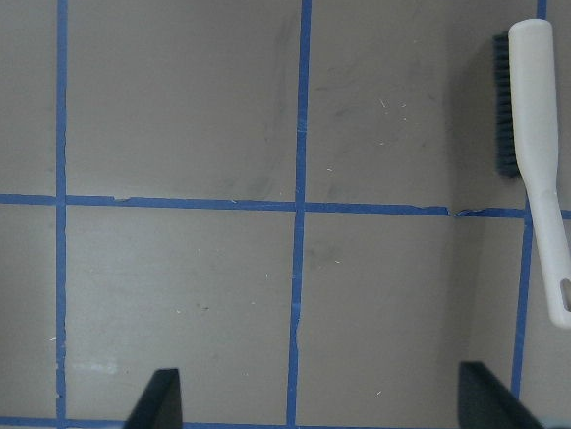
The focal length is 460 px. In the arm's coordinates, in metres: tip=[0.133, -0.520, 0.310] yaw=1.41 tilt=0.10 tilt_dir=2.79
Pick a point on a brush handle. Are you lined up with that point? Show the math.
Brush handle: at (558, 274)
Where the gripper would land: (291, 264)
Offset right in the image: about 0.228 m
Offset up in the image: about -0.005 m
Image right, in the arm's axes = (cos(yaw), sin(yaw)) = (cos(1.41), sin(1.41)) = (0.160, 0.987)
Image up, in the arm's axes = (-sin(yaw), cos(yaw)) = (-0.987, 0.160)
Move = offset right * image right + offset up * image up = 0.228 * (0.160, 0.987) + (-0.005) * (-0.987, 0.160) = (0.041, 0.224) m
New position = tip + move = (0.133, -0.520) + (0.041, 0.224) = (0.174, -0.296) m
Length of the move = sqrt(0.041^2 + 0.224^2) = 0.228 m
Lined up (within 0.02 m)? 0.228 >= 0.02, so no
